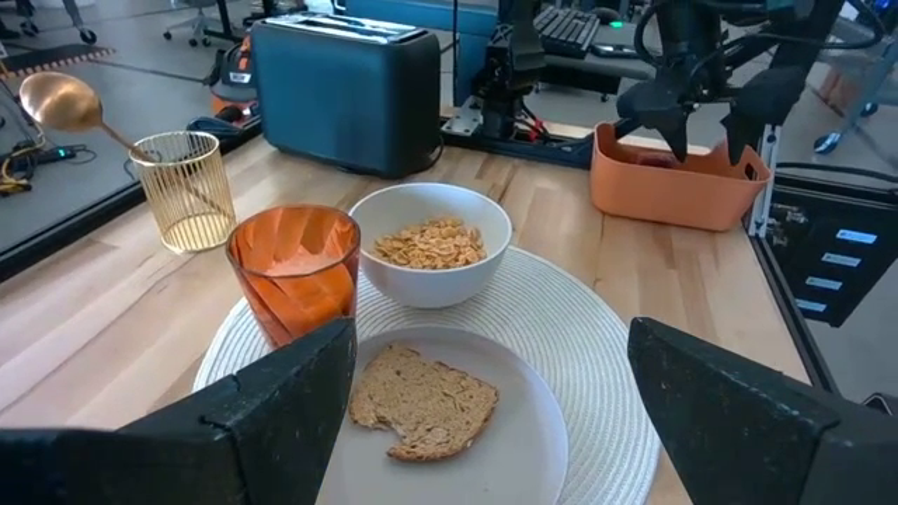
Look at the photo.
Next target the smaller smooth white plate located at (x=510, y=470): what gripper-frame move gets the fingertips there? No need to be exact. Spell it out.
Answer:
right: three centimetres, down: eighteen centimetres, forward: fourteen centimetres
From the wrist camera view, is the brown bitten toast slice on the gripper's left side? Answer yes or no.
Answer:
yes
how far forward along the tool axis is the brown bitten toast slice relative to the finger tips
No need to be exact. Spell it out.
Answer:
eighteen centimetres
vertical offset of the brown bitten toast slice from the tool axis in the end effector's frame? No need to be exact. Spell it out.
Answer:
down: fifteen centimetres
